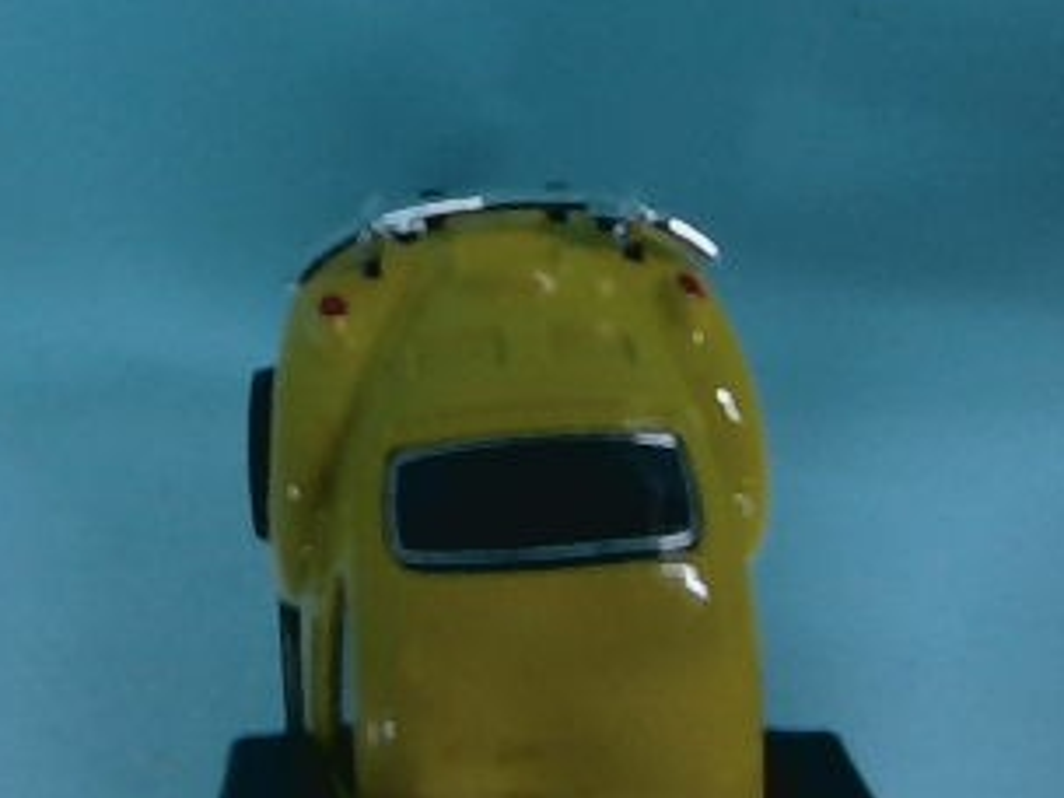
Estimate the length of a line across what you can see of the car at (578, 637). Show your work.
Real size ≈ 4.2 cm
Endpoints: (286, 641), (755, 635)
Size in the image = √((755 - 286)² + (641 - 635)²) = 469 px
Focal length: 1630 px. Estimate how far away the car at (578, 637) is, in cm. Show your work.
Distance = focal length × real size / size in the image = 1630 × 4.2 / 469 = 14.6 cm
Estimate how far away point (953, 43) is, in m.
0.19
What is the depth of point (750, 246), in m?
0.19
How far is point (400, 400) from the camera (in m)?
0.14
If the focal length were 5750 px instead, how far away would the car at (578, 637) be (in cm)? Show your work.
Distance = focal length × real size / size in the image = 5750 × 4.2 / 469 = 51.5 cm
